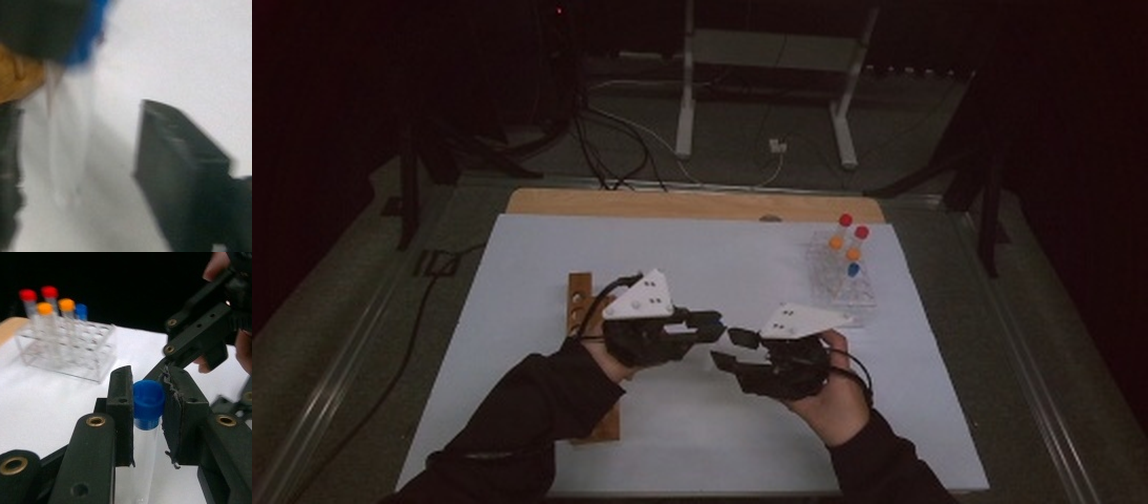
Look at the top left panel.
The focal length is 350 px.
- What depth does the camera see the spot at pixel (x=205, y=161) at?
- About 7.7 cm.
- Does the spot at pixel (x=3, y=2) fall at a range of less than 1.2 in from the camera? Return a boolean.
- False
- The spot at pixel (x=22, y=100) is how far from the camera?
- Close to 31.1 cm.
